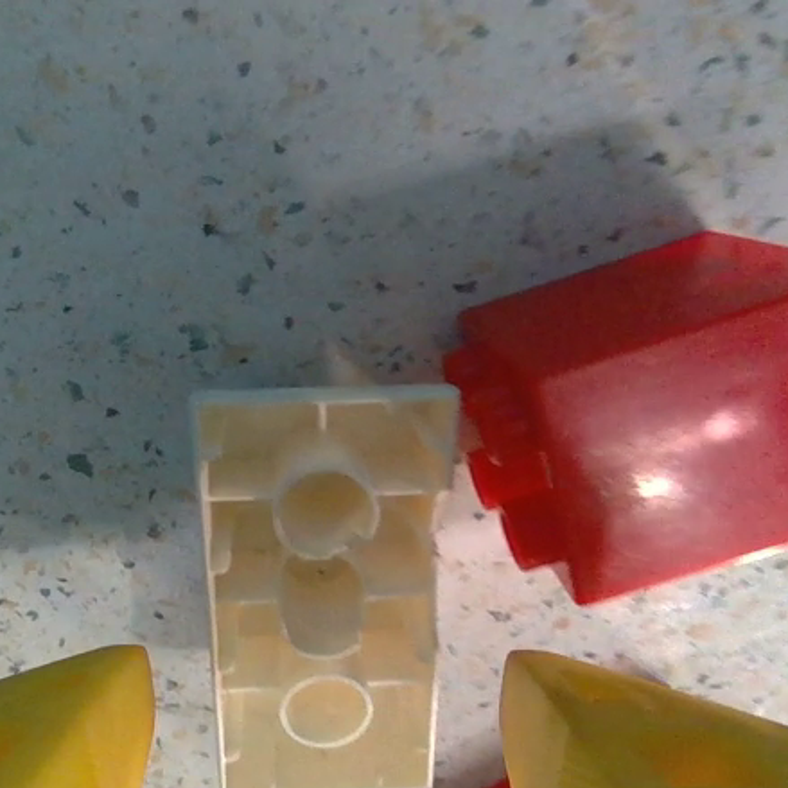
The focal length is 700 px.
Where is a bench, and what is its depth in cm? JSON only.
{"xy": [9, 270], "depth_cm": 9.6}
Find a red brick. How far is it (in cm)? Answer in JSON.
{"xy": [675, 420], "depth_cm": 7.6}
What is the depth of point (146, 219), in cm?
9.4
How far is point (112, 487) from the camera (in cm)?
10.9
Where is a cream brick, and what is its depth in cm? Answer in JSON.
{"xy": [325, 593], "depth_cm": 9.5}
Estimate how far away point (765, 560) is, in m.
0.122
